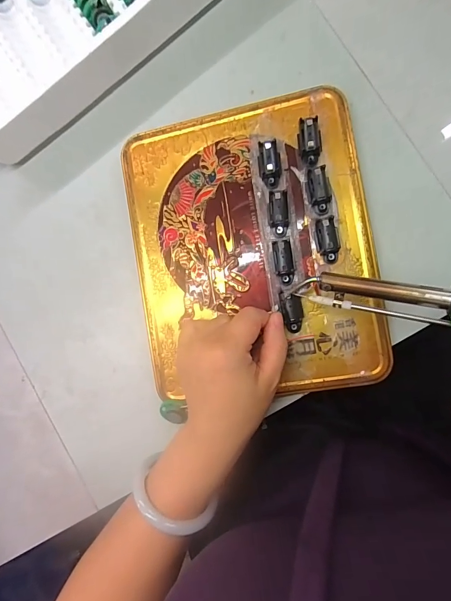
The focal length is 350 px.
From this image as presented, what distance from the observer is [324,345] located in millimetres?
274

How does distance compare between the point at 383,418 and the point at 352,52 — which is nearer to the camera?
the point at 352,52

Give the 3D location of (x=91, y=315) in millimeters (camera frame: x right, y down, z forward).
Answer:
(-124, 14, 326)

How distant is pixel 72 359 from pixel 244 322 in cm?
18.6

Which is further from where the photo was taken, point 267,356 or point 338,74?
point 338,74

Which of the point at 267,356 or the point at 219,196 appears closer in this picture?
the point at 267,356

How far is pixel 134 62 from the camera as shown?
1.040 ft

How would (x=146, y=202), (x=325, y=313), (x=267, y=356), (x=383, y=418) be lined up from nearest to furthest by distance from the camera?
(x=267, y=356) → (x=325, y=313) → (x=146, y=202) → (x=383, y=418)

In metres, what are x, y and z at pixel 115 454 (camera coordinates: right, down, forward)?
(-0.101, 0.141, 0.322)

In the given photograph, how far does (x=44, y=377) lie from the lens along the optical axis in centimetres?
33.5

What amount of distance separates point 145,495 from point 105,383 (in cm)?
10.9

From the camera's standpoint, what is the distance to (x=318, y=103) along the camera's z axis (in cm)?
28.1

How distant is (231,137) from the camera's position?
293 mm

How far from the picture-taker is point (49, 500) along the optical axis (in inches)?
13.16

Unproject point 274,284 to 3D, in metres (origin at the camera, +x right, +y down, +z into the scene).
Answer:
(0.040, -0.013, 0.282)

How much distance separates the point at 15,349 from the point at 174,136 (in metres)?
0.248

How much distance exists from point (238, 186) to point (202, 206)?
3.4 centimetres

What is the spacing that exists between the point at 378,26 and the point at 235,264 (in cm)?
22.7

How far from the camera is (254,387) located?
0.237 metres

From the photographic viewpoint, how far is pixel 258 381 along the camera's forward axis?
241 mm

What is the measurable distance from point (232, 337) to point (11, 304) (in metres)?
0.238

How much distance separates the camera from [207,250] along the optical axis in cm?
29.3

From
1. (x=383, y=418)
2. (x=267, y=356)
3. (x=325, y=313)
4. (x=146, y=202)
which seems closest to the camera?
(x=267, y=356)
